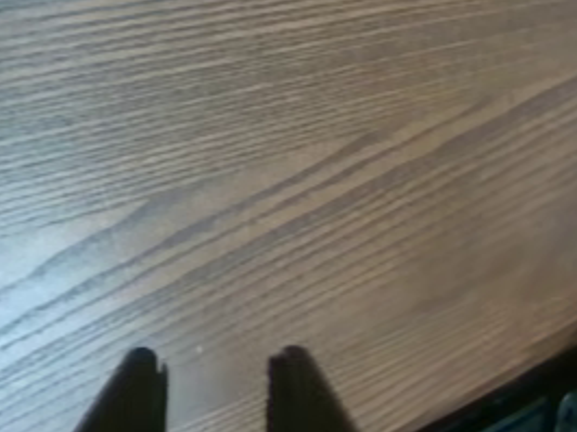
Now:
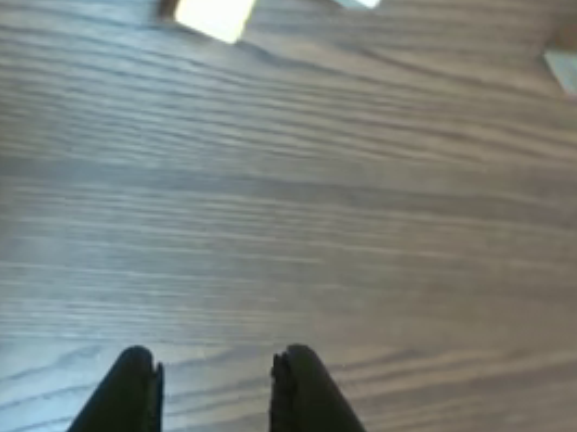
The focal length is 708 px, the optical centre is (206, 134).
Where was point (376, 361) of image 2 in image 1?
[328, 160]
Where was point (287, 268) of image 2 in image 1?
[190, 79]
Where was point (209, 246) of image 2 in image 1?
[75, 80]
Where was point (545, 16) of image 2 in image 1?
out of view
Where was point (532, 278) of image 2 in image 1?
[487, 10]
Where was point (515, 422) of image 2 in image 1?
[487, 178]
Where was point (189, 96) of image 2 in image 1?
out of view
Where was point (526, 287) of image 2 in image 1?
[481, 23]
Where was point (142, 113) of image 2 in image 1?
out of view
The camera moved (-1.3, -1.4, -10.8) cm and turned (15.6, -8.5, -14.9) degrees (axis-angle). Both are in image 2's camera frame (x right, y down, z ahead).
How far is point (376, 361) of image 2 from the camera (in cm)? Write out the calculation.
In image 1: (328, 160)
Lens distortion: small
With the camera's turn undone = (328, 160) rotated by (-15.6, 8.5, 14.9) degrees = (411, 412)
Parallax in y = 412 - 361 = 51 px
Pixels from centre = 412 - 134 = 278 px
Depth = (focal length * move down - pixels from centre * move ahead) / parallax = (708 * (-1.4) - 278 * (-10.8)) / 51 = (-991.2 - (-3002.4)) / 51 = 2011.2 / 51 = 39.4 cm
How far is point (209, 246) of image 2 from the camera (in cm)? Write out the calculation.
In image 1: (75, 80)
Lens distortion: small
With the camera's turn undone = (75, 80) rotated by (-15.6, 8.5, 14.9) degrees = (173, 254)
Parallax in x = 173 - 209 = -36 px
Pixels from centre = 173 - 206 = -33 px
Depth = (focal length * move right - pixels from centre * move ahead) / parallax = (708 * (-1.3) - (-33) * (-10.8)) / (-36) = (-920.4 - 356.4) / (-36) = -1276.8 / (-36) = 35.5 cm
